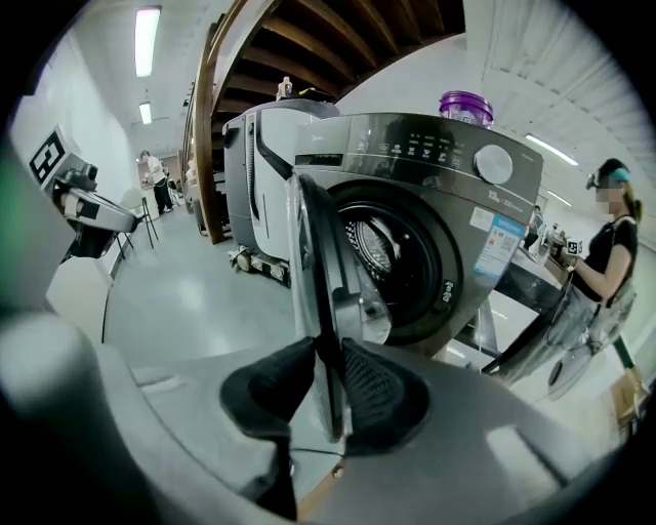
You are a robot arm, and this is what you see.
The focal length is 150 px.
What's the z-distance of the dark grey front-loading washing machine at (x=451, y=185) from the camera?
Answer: 0.212 m
